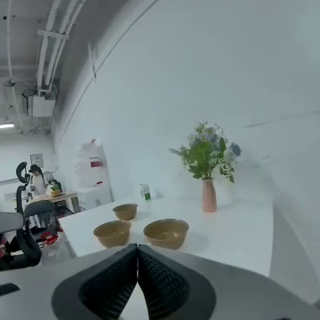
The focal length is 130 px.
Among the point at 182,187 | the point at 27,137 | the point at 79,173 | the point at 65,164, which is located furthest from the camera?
the point at 27,137

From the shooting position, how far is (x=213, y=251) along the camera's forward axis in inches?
10.24

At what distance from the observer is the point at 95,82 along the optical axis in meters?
1.388

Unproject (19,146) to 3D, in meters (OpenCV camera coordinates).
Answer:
(-5.023, -0.738, 3.405)

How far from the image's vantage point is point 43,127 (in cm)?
396.2

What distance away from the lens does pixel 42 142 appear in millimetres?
4058

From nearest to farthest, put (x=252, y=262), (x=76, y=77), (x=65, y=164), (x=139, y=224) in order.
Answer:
(x=252, y=262), (x=139, y=224), (x=76, y=77), (x=65, y=164)

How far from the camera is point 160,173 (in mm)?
856

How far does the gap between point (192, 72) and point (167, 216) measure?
705mm

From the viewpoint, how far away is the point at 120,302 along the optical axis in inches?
2.24

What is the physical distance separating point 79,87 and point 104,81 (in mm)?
917

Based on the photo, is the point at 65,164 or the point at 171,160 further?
the point at 65,164

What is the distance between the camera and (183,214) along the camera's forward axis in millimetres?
510

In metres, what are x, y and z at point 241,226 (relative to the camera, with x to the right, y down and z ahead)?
(0.248, 0.186, 0.347)

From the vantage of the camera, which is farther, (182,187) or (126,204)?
(182,187)

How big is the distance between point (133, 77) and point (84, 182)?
3.533 feet

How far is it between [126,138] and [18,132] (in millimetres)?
5414

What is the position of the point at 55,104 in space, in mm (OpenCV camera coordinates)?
(-2809, -1672, 3016)

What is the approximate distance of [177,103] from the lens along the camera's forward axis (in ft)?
2.408

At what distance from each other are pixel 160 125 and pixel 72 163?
7.923 ft

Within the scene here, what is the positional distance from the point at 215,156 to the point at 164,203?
1.332 feet

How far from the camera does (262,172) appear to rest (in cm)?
49.0

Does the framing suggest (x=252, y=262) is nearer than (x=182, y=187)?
Yes
